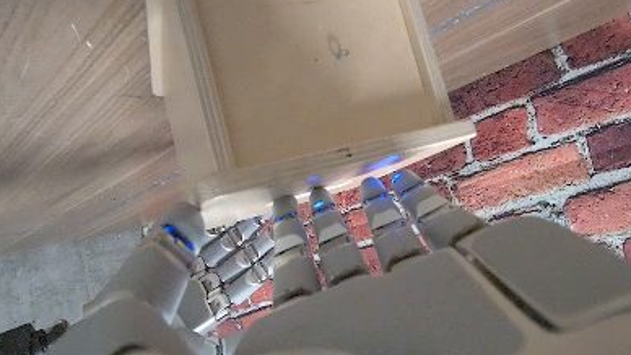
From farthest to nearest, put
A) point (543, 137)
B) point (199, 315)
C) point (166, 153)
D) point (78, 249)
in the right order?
point (78, 249)
point (543, 137)
point (166, 153)
point (199, 315)

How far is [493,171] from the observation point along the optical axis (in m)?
0.56

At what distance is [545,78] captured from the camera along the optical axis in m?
0.52

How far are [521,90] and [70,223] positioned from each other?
2.631 ft

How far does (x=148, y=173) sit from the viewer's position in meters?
0.52

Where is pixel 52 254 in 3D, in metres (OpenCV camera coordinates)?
(-0.617, 0.168, 0.853)

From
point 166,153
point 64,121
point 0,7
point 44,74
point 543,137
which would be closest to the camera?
point 0,7

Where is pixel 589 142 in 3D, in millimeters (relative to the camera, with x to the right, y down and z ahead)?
(381, -44, 499)

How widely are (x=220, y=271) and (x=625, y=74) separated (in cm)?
55.6

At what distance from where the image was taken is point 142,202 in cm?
68.8

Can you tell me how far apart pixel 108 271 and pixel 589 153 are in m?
1.07

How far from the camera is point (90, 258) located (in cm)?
93.1

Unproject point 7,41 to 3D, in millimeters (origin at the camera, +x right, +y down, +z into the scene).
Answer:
(-128, -52, 154)

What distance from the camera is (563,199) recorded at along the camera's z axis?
0.52 metres

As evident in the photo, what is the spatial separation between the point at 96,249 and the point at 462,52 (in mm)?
959

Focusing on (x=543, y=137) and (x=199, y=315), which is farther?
(x=543, y=137)

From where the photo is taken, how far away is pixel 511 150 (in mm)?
550

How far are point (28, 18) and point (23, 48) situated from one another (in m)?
0.02

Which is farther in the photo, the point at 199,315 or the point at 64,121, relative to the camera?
the point at 199,315

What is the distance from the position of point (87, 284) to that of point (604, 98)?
1.11 meters

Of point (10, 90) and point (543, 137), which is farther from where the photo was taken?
point (543, 137)

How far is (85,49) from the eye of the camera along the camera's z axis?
176mm

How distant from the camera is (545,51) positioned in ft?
1.71
